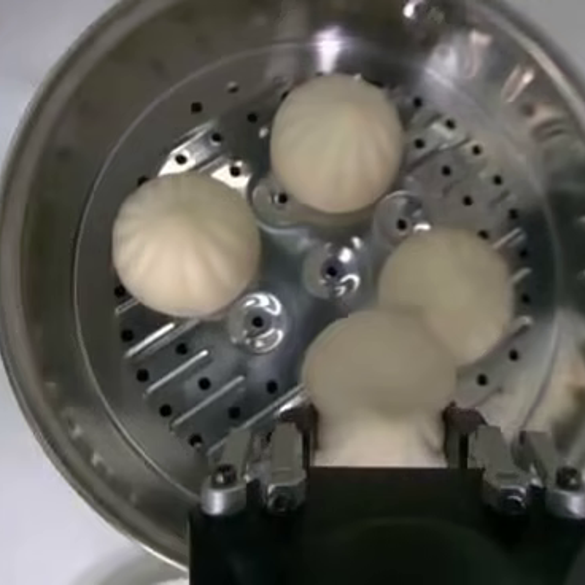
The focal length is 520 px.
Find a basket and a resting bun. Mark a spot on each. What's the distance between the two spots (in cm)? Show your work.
Basket: pixel (182, 374), depth ≈ 29.0 cm
Resting bun: pixel (445, 293), depth ≈ 26.2 cm
Gap across the image ≈ 14.9 cm
Depth gap = 29.0 − 26.2 = 2.8 cm
Distance = √(gap across the image² + depth gap²) = √(14.9² + 2.8²) = 15.2 cm
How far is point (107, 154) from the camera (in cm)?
28.8
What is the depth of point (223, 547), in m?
0.132
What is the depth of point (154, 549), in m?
0.209
